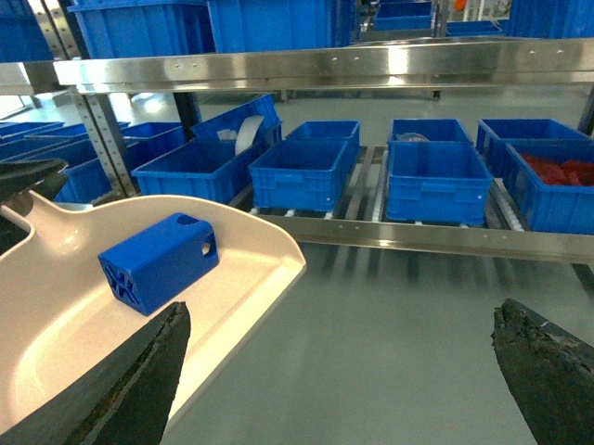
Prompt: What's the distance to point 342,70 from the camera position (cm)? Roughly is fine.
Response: Around 98 cm

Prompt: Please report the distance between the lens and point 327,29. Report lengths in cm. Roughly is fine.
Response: Around 95 cm

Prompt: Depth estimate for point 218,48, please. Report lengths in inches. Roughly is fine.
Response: Around 40 in

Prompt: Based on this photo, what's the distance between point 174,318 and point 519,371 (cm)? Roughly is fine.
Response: Around 8 cm

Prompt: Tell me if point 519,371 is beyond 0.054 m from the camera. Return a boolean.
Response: True

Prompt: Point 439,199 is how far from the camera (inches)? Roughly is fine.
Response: Around 48 in

